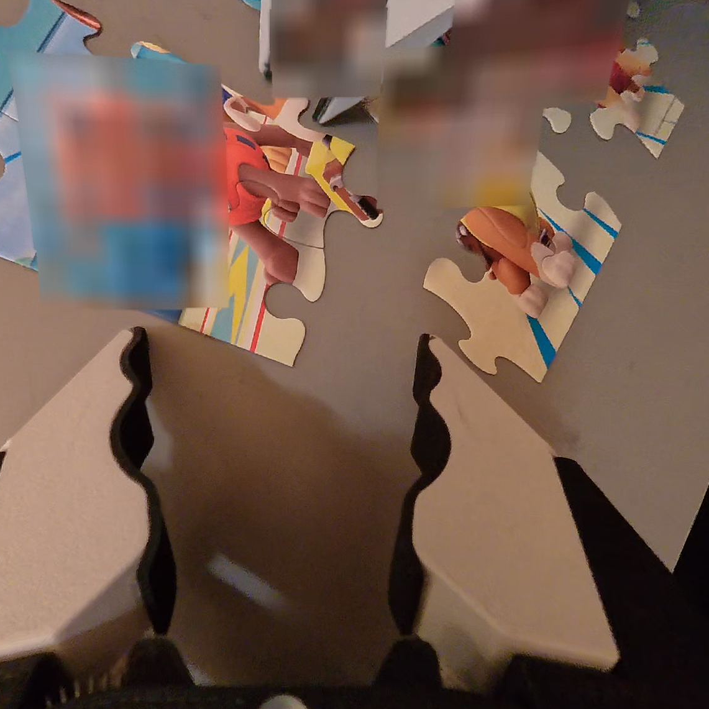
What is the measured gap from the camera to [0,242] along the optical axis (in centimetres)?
13.4

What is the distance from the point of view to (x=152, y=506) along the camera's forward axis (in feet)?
0.243

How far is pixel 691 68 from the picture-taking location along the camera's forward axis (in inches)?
11.21

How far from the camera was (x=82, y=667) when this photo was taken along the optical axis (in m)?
0.056

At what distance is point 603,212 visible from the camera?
0.236 m

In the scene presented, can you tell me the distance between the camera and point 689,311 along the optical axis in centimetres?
24.2

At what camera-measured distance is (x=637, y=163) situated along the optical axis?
9.93 inches

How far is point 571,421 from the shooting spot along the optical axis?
7.96 inches

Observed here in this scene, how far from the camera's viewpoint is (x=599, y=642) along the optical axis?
2.52 inches
